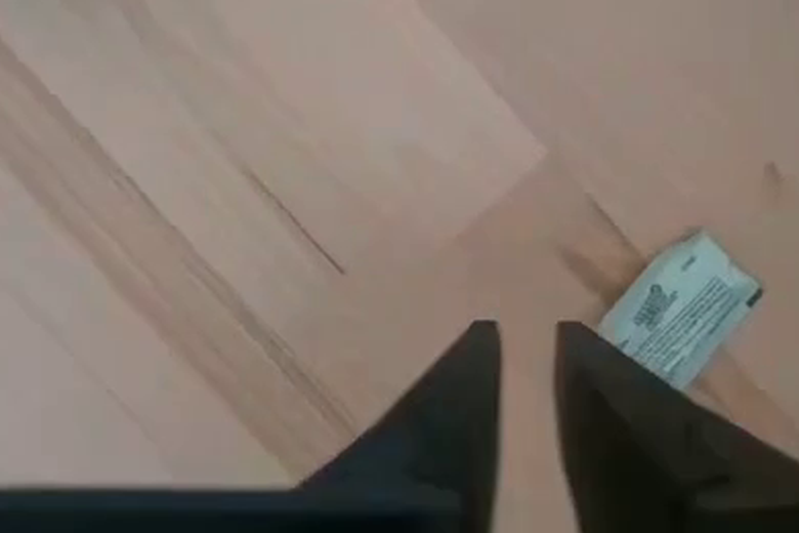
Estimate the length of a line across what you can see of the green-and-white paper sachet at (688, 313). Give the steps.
True size ≈ 3.2 cm
Edge pixels: (640, 273), (722, 341)
Size in pixels = √((722 − 640)² + (341 − 273)²) = 107 px
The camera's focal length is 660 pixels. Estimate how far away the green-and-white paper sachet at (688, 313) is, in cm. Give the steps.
Depth = focal length × true size / size in pixels = 660 × 3.2 / 107 = 19.7 cm
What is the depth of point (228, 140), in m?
0.195
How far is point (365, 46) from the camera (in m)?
0.193
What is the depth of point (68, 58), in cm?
19.4
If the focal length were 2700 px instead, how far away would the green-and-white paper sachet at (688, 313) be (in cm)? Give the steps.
Depth = focal length × true size / size in pixels = 2700 × 3.2 / 107 = 80.7 cm
